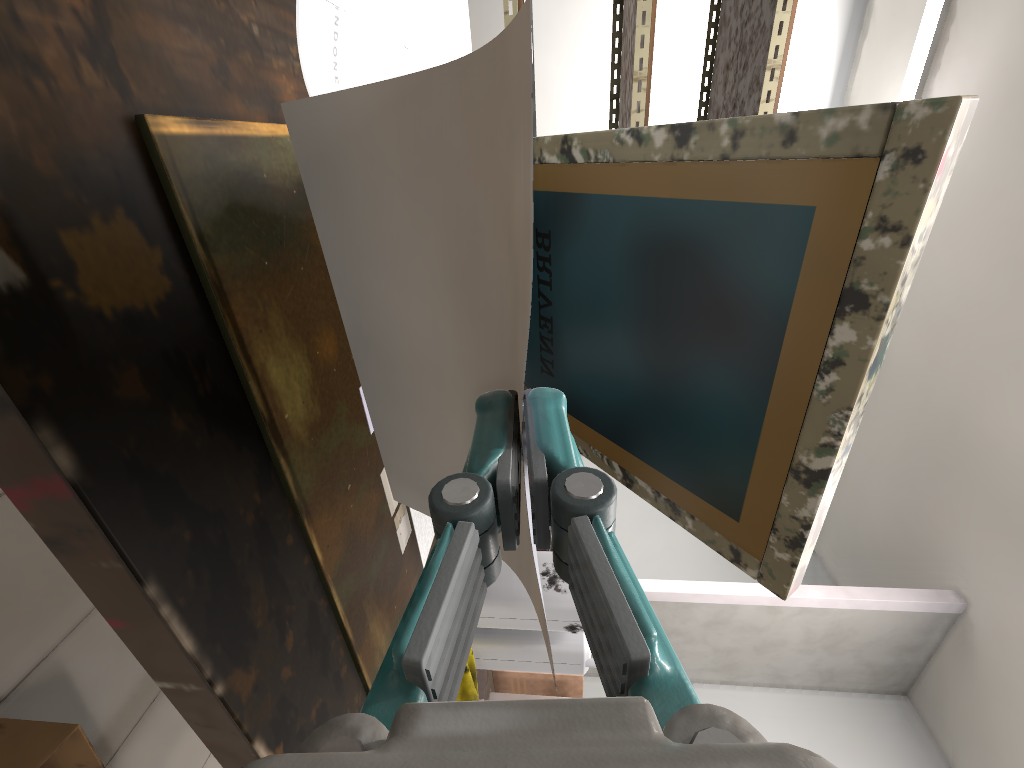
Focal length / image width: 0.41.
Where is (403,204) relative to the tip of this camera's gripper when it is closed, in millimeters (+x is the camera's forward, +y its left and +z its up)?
(27, 43, 85)

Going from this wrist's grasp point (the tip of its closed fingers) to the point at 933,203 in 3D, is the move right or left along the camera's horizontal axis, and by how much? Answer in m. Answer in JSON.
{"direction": "right", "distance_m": 0.302}

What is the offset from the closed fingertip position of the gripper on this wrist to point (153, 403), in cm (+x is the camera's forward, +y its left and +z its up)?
(4.0, 14.5, 1.1)

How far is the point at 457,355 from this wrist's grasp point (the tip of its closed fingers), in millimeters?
60

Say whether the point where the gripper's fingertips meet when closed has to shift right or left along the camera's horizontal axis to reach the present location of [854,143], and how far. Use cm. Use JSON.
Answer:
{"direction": "right", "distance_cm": 25.5}

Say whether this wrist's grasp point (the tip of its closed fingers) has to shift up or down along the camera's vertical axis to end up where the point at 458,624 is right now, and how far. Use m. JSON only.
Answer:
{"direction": "down", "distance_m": 0.026}

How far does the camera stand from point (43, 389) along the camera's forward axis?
13.8cm

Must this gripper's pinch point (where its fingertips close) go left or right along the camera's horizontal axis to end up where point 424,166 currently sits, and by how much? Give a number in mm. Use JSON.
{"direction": "left", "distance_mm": 33}

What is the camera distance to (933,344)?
2.095 m

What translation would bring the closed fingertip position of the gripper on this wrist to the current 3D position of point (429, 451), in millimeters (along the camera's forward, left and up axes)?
(93, 46, -16)

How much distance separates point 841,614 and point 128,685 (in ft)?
8.623

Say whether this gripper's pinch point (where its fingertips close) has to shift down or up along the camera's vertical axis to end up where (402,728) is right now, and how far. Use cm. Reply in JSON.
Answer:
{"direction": "down", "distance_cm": 2.3}

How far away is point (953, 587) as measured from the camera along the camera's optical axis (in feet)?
6.575

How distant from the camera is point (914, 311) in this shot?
2205 millimetres

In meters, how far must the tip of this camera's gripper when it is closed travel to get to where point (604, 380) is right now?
0.548

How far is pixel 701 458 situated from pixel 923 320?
241.8 cm

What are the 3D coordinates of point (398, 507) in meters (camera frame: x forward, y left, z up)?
(0.420, 0.108, -0.118)

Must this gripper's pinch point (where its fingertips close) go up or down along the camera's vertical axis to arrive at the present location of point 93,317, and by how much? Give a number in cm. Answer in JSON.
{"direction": "up", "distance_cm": 4.2}

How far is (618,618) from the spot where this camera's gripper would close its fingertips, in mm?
67

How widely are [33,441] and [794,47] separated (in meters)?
3.702
